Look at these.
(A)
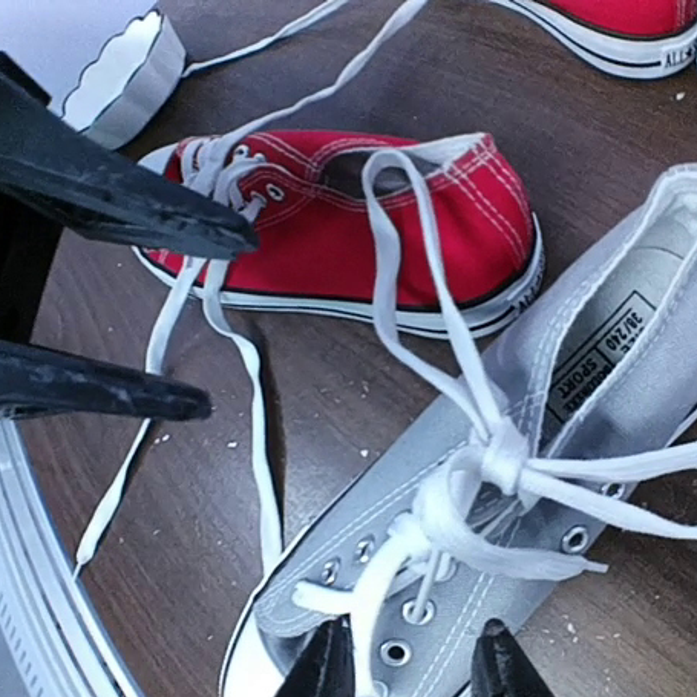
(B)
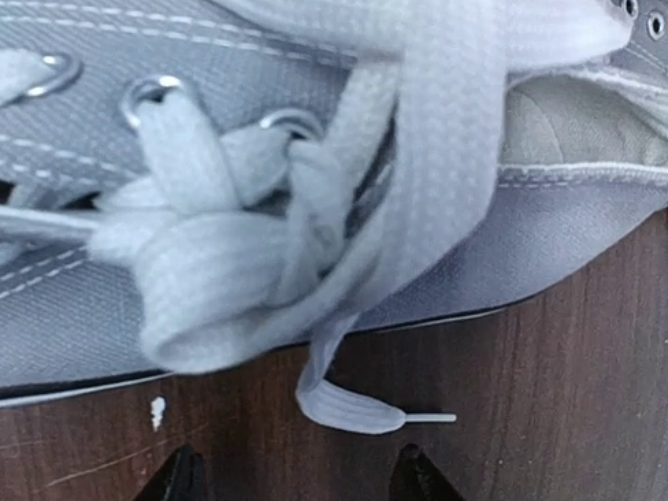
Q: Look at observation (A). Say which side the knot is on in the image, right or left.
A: right
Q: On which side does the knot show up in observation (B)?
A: left
